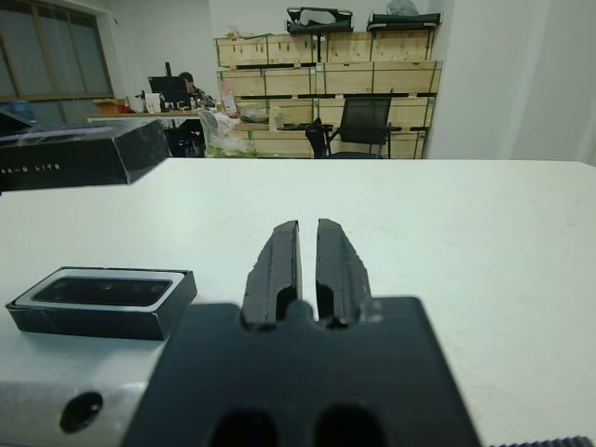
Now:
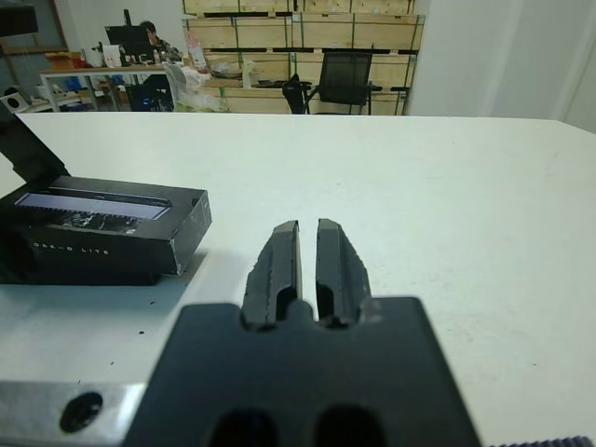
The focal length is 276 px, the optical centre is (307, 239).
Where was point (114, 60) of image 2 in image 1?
[154, 107]
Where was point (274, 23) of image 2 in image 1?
[299, 73]
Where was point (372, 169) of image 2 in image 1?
[387, 214]
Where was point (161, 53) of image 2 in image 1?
[197, 100]
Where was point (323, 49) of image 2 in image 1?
[344, 95]
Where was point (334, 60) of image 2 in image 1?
[355, 104]
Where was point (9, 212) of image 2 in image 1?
moved
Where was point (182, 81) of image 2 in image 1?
[214, 125]
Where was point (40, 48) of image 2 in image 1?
[89, 95]
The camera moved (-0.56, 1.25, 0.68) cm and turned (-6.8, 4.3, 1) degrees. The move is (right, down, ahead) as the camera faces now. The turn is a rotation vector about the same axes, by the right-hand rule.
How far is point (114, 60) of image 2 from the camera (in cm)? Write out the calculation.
Match in image 1: (154, 107)
Lens distortion: small
With the camera's turn undone = (154, 107) rotated by (6.8, -4.3, -1) degrees = (111, 60)
Disparity in x = 111 − 114 = -3 px, too small to triangulate
Depth ≈ 308.7 cm
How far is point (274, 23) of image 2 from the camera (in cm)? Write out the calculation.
Match in image 1: (299, 73)
Lens distortion: small
With the camera's turn undone = (299, 73) rotated by (6.8, -4.3, -1) degrees = (273, 24)
Disparity in x = 273 − 274 = -1 px, too small to triangulate
Depth ≈ 246.6 cm
